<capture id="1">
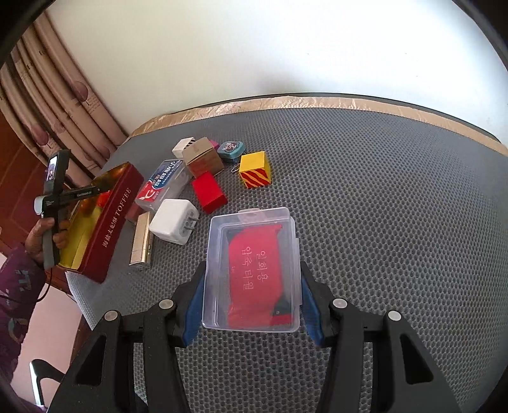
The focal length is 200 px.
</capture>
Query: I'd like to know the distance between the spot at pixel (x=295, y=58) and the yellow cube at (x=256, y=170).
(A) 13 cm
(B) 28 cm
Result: B
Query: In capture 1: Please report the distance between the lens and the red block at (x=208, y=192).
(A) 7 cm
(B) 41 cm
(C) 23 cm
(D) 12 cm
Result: C
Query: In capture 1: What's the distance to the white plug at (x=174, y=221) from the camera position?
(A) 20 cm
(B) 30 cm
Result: A
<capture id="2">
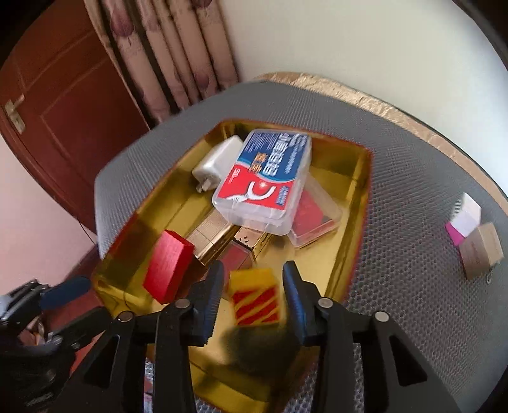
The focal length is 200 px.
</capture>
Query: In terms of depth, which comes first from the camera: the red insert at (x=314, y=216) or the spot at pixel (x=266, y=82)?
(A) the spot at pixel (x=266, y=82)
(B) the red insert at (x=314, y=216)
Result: B
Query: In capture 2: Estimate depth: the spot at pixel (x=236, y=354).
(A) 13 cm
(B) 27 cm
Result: A
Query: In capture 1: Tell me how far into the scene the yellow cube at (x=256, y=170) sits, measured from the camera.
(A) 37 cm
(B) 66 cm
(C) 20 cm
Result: C
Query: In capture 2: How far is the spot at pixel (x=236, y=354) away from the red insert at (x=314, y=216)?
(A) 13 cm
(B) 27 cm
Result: A
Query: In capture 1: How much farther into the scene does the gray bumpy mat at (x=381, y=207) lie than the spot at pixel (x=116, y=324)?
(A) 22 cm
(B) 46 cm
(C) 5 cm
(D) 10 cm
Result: D
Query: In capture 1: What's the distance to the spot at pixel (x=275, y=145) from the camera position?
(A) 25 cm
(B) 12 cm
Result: A
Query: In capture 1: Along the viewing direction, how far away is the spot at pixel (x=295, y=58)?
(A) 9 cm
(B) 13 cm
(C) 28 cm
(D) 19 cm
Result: C
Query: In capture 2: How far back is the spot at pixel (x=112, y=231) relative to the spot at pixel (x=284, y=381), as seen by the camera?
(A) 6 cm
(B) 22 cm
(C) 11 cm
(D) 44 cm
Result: C
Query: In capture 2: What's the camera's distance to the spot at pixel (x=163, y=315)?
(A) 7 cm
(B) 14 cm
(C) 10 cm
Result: A
